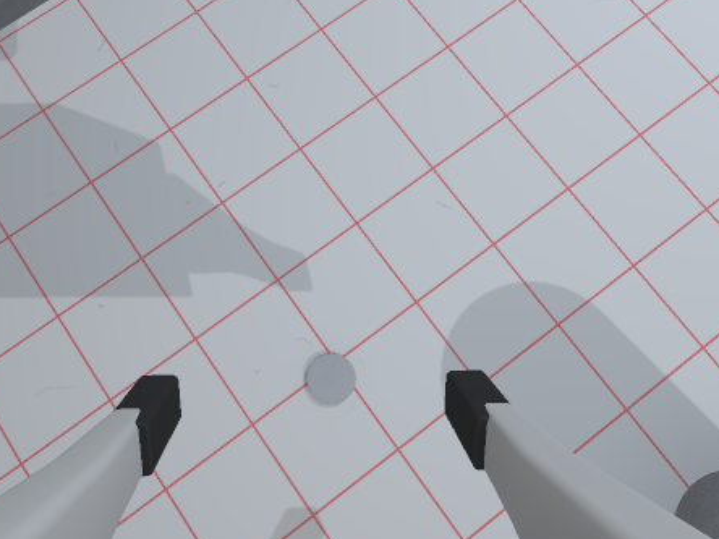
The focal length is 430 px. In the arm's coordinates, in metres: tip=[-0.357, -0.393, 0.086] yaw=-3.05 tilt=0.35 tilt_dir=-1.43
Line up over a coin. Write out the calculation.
Coin: at (331, 377)
Where the gripper would land: (315, 368)
Gap right in the image ≈ 0.007 m
Gap up in the image ≈ -0.004 m
Image right, in the arm's axes = (cos(yaw), sin(yaw)) = (cos(-3.05), sin(-3.05)) = (-0.996, -0.091)
Image up, in the arm's axes = (-sin(yaw), cos(yaw)) = (0.091, -0.996)
Move = gap right × image right + gap up × image up = 0.007 × (-0.996, -0.091) + (-0.004) × (0.091, -0.996) = (-0.007, 0.003) m
Target = tip + move = (-0.357, -0.393) + (-0.007, 0.003) = (-0.364, -0.390) m
Distance to move = √((-0.007)² + 0.003²) = 0.008 m
Lined up already (within 0.02 m)? 0.008 < 0.02, so yes
